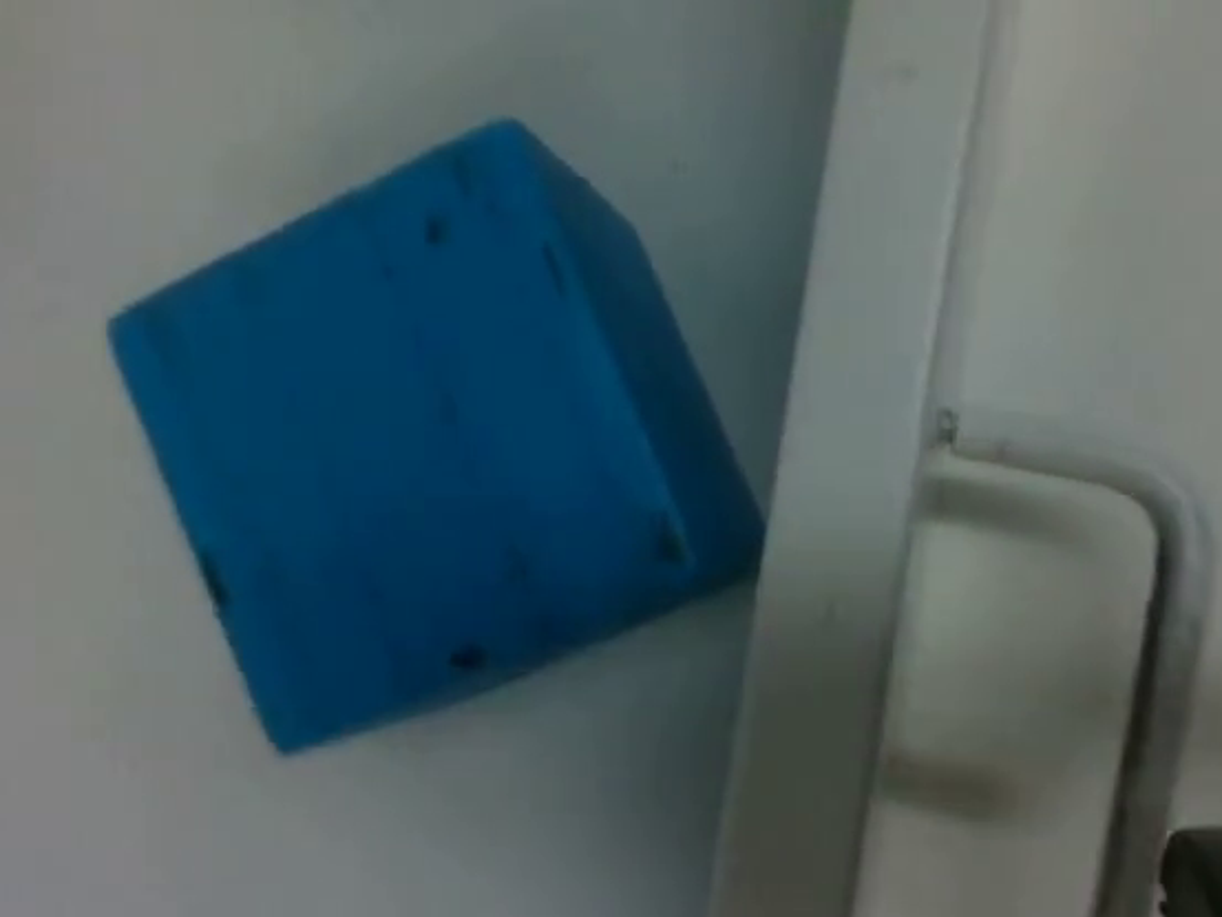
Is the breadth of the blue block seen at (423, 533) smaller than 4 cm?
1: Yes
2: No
2
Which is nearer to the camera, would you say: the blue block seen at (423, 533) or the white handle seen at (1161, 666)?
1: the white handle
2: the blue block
2
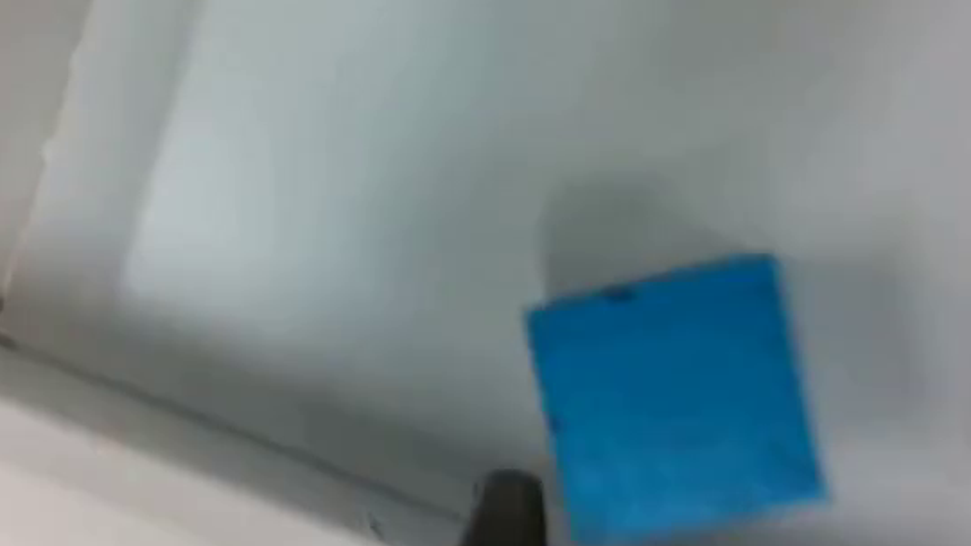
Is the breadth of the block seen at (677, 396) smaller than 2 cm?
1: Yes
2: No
2
